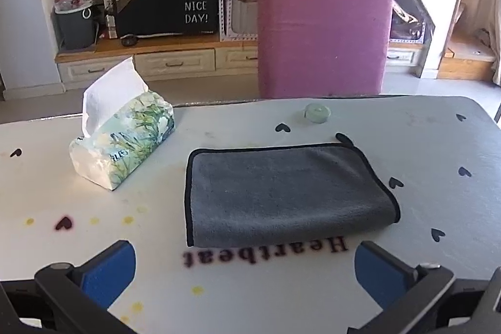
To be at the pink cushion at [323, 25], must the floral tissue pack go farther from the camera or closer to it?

farther

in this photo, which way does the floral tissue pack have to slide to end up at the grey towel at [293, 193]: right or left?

right

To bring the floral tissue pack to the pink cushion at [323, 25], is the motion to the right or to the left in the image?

right

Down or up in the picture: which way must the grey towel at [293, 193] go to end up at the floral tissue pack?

up

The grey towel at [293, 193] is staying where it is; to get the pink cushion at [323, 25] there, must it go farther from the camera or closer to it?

closer

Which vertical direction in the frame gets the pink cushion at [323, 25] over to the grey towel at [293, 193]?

down

